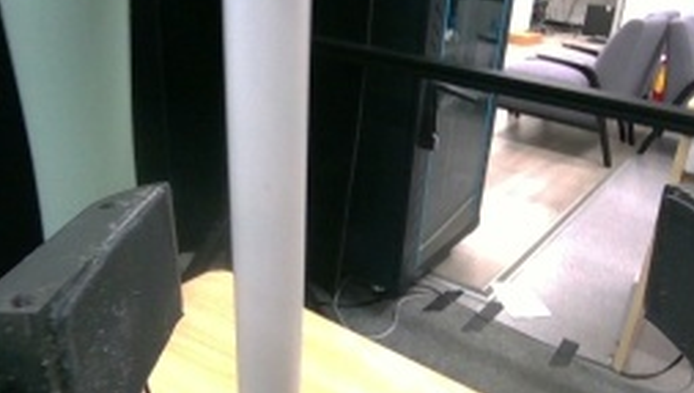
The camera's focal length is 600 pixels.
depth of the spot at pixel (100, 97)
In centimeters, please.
Close to 12.9 centimeters.

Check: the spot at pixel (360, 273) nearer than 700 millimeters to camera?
no

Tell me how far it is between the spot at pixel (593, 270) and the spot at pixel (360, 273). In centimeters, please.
About 86.6 centimeters, straight-line.

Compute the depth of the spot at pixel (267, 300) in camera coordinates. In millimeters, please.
That's 162 millimeters.

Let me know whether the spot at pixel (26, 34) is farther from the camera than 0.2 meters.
no

